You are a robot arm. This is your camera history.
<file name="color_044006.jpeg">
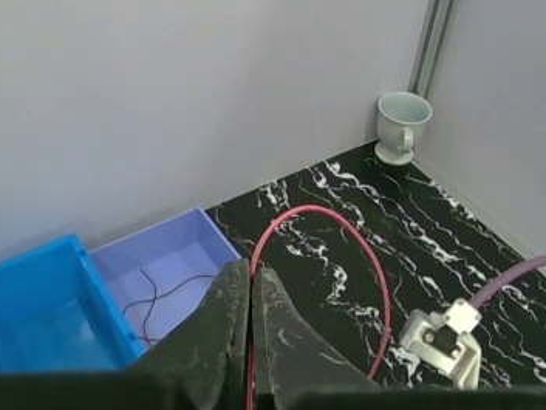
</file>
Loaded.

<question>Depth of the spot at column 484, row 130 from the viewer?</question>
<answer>92.3 centimeters.</answer>
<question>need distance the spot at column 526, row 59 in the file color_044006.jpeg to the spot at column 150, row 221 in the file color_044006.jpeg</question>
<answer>56.7 centimeters.</answer>
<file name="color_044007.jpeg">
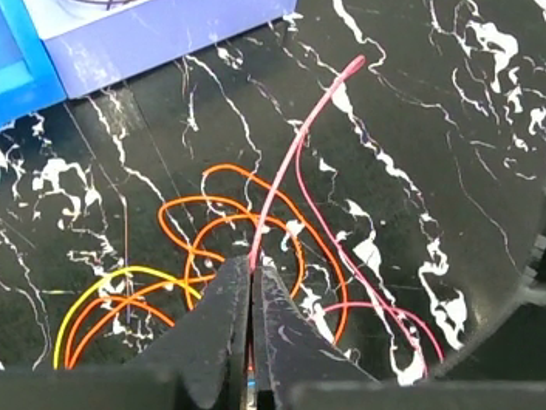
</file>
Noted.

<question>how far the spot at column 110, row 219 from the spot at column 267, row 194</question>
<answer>9.7 centimeters.</answer>
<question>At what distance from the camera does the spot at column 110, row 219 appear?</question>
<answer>36.3 centimeters.</answer>
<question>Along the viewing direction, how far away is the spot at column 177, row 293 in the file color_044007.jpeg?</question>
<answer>35.2 centimeters.</answer>
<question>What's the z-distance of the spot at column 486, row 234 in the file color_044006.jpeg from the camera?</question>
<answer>90.9 centimeters.</answer>
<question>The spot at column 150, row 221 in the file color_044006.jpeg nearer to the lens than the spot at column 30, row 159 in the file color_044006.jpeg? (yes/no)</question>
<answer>No.</answer>
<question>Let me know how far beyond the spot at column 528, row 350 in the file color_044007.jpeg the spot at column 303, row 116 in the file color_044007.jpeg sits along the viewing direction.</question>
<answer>19.0 centimeters.</answer>
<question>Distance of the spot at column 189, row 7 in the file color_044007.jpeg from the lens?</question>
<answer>35.7 centimeters.</answer>
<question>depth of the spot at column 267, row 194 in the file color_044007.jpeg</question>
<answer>37.7 centimeters.</answer>
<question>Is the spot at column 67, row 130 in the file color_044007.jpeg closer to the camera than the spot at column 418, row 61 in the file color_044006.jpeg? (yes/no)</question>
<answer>Yes.</answer>
